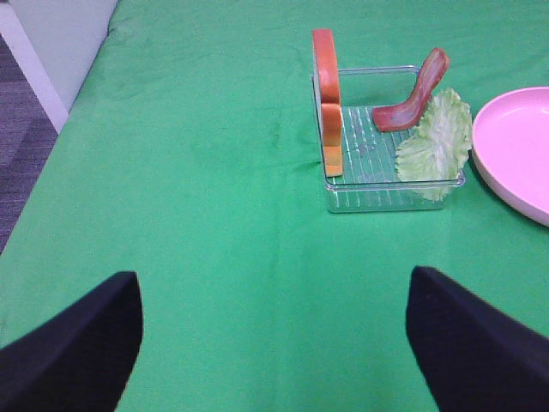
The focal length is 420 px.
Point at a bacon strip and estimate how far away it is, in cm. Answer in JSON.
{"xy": [401, 116], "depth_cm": 52.8}
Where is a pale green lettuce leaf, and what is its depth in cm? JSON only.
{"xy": [435, 152], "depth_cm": 46.0}
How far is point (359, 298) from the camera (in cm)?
38.1
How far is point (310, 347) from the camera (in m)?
0.35
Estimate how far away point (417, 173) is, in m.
0.46
